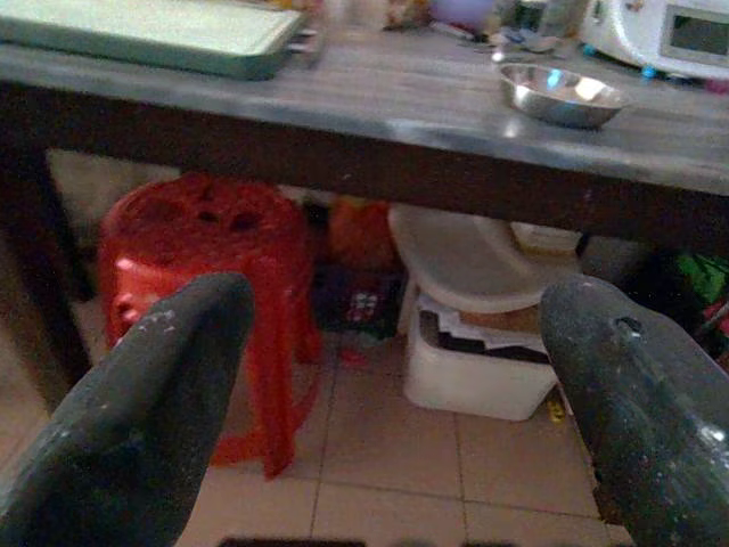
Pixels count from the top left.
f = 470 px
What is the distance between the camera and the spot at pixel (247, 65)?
approx. 0.403 metres
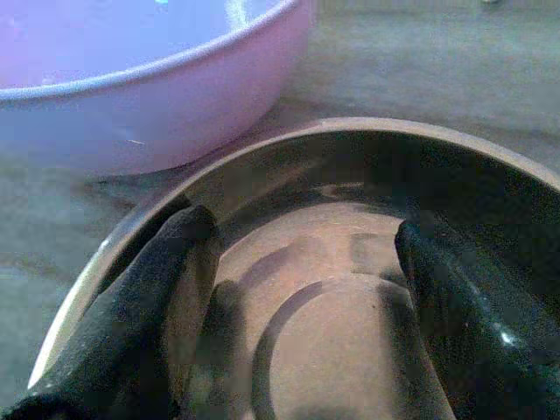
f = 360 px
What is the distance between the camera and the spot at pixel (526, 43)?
approx. 0.173 metres
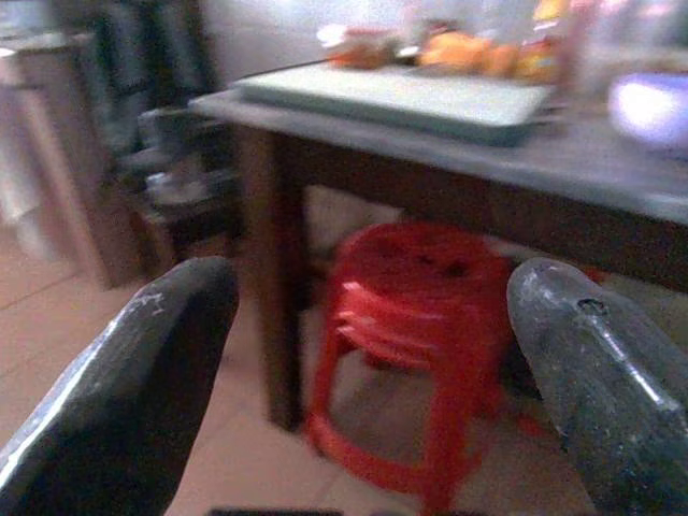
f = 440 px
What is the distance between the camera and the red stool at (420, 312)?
approx. 0.609 metres
